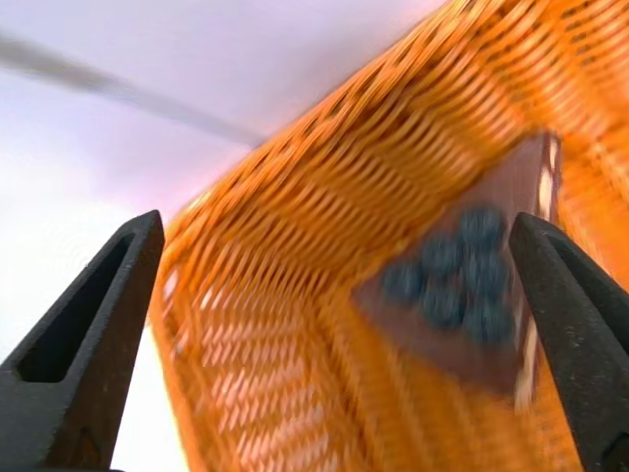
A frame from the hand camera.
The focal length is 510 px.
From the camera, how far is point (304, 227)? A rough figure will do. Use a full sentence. From where the picture was taken, point (304, 227) is about 0.22 m away.
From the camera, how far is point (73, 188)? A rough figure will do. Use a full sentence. From where the picture was taken, point (73, 188) is about 0.21 m away.
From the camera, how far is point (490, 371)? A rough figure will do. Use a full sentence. From where the picture was taken, point (490, 371) is about 0.17 m away.
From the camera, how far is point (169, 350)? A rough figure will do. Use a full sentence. From where the picture was taken, point (169, 350) is about 0.22 m away.
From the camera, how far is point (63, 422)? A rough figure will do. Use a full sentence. From where the picture was taken, point (63, 422) is about 0.07 m away.
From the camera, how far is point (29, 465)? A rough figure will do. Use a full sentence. From where the picture was taken, point (29, 465) is about 0.06 m away.
